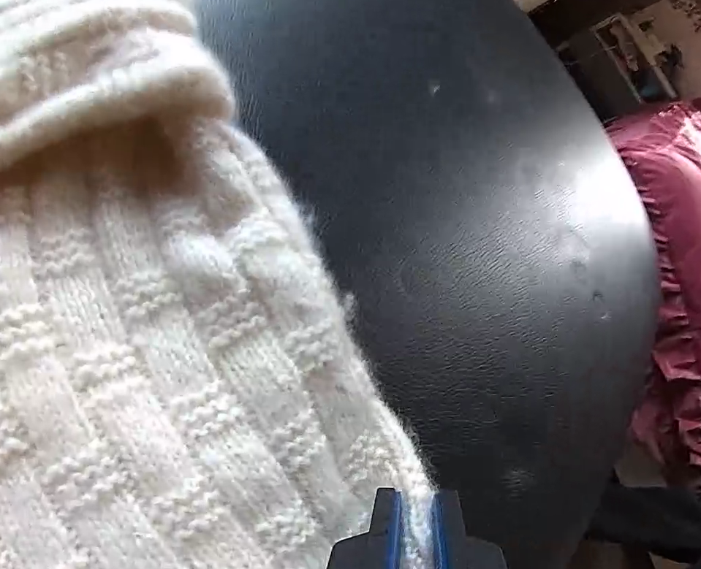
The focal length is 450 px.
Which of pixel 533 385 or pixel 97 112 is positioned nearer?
pixel 97 112

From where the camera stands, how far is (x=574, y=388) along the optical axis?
0.752 feet

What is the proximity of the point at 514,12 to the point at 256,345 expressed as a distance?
1.507 ft

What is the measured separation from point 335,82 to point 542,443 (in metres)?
0.205

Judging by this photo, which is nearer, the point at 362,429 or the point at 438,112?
the point at 362,429

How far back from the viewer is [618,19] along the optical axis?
5.768ft

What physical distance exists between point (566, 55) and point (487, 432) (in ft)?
8.152

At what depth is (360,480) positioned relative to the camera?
11.5 cm

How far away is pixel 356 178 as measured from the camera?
18.9 cm

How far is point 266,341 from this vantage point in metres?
0.120

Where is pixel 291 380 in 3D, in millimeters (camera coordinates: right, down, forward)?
(-16, 25, 118)

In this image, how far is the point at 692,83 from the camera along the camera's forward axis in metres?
1.744

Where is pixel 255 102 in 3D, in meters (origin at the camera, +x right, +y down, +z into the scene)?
(-0.041, -0.077, 0.174)

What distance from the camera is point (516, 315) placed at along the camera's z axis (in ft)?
0.714

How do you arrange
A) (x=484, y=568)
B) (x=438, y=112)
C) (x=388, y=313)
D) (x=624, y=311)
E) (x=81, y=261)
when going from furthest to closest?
(x=624, y=311)
(x=438, y=112)
(x=388, y=313)
(x=81, y=261)
(x=484, y=568)

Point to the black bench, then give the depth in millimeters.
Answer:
(454, 220), 215 millimeters

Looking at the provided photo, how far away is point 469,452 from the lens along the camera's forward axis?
17.3 centimetres
